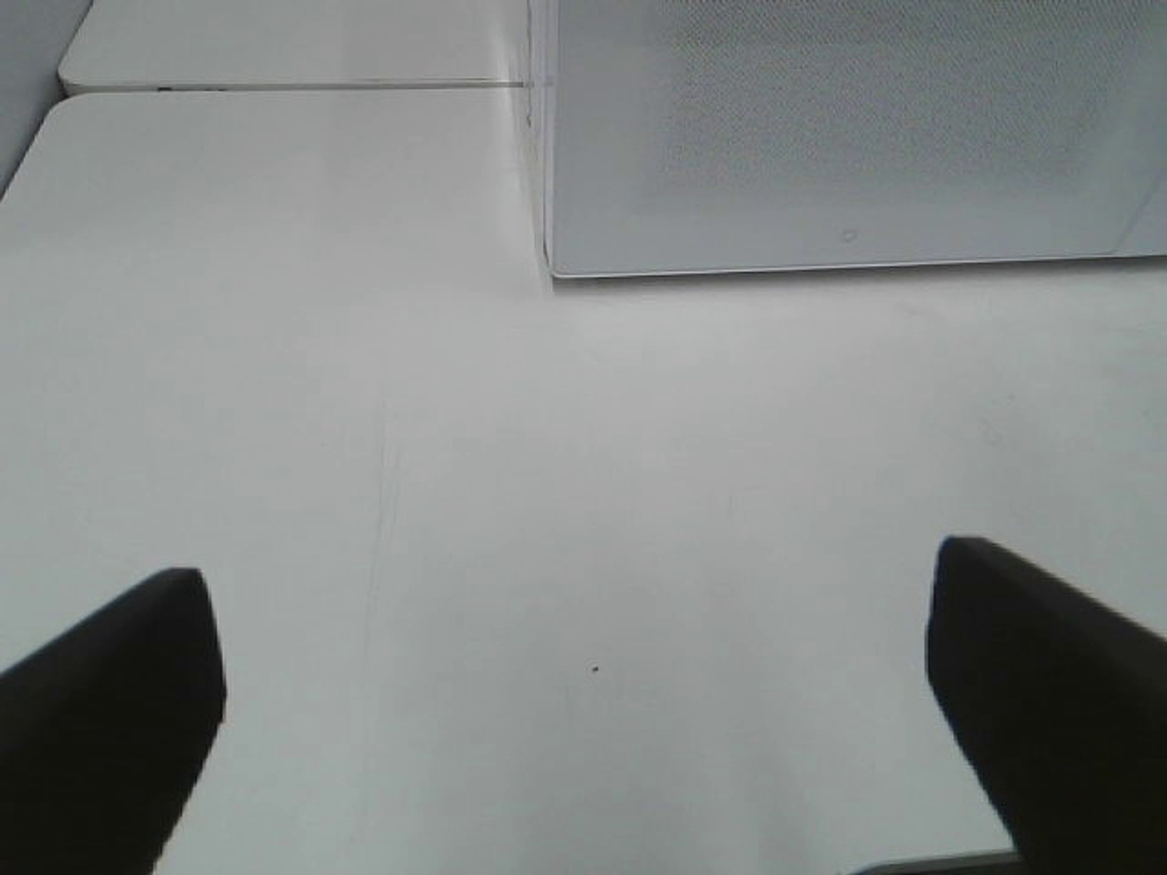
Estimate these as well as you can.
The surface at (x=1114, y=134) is 9.8 cm above the table.
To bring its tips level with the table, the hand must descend 24.7 cm.
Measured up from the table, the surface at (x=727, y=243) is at 3.4 cm.
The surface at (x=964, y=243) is 2.6 cm above the table.
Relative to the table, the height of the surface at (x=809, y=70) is 14.0 cm.
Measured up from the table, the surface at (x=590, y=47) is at 15.7 cm.
